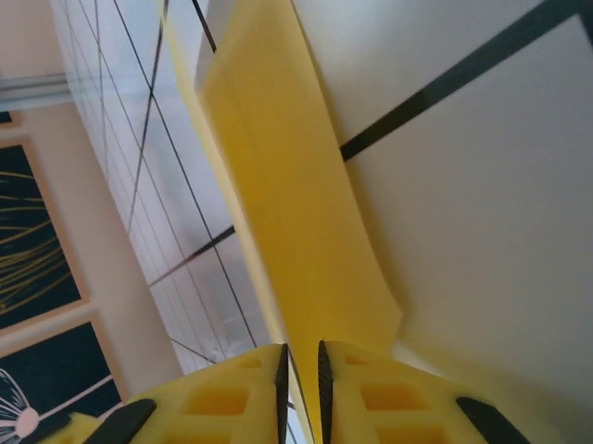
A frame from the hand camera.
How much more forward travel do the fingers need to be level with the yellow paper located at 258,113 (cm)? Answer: 5.8 cm.
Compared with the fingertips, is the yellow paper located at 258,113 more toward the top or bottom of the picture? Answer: Top.
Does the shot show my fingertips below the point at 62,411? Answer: No.
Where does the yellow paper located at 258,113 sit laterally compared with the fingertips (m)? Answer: Left 0.015 m.
